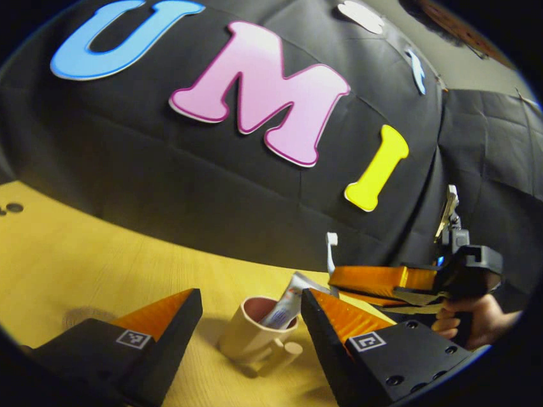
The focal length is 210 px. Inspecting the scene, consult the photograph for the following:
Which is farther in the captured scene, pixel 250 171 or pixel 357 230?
pixel 357 230

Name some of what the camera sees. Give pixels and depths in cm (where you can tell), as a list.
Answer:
- faint round coaster (85, 314)
- wooden desktop (58, 261)
- cup (255, 337): 17.1 cm
- toothpaste (287, 302)

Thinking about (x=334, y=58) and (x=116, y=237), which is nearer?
(x=116, y=237)

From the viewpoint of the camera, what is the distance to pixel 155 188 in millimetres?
372

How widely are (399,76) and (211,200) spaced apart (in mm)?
803

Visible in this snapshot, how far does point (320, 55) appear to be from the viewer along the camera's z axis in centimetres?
37.5

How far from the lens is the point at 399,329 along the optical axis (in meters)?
0.068

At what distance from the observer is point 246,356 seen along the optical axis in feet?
0.595

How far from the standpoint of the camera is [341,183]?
1.733ft

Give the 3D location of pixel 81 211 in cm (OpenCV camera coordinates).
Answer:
(-44.1, 2.3, 32.4)

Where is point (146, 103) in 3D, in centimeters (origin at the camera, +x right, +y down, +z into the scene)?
(-23.2, -21.8, 29.1)

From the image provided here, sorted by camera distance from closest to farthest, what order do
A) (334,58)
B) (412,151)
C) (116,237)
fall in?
(116,237), (334,58), (412,151)

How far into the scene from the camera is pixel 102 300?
0.172 meters

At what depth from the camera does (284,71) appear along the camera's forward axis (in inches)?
14.28

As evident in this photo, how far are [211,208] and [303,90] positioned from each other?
1.211 ft

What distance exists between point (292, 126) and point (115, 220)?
0.469 meters

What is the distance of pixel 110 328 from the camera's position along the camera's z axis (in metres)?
0.056

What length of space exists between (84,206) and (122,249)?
0.171 m
